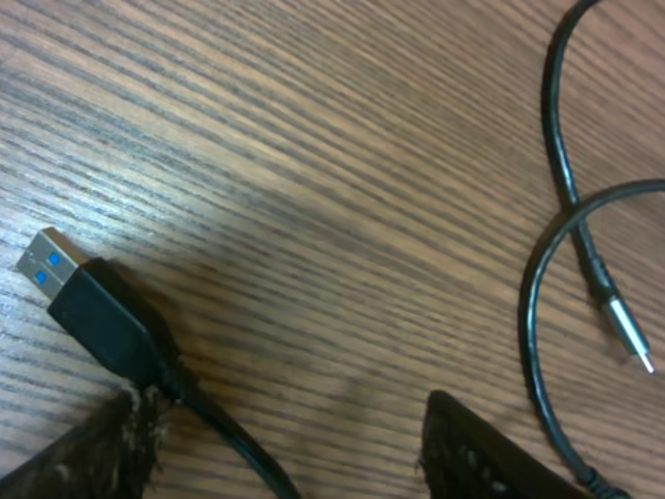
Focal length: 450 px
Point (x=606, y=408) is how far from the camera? 174 millimetres
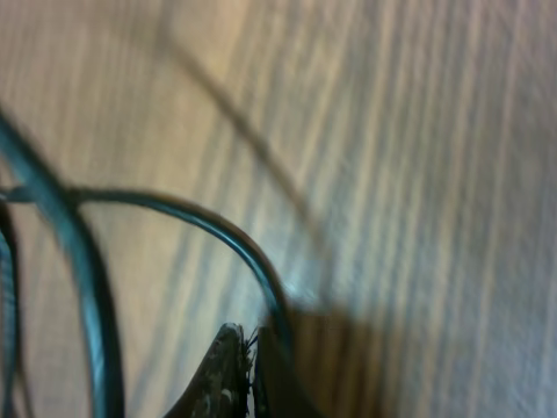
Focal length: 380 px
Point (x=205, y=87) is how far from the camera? 131 millimetres
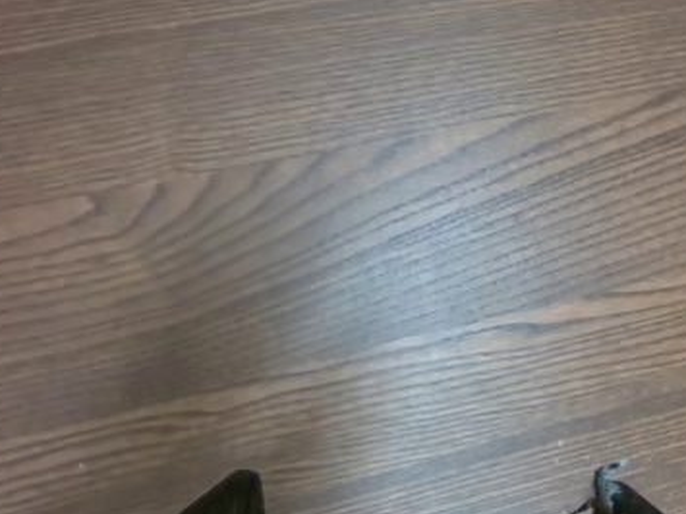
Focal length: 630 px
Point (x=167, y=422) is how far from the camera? 363 millimetres
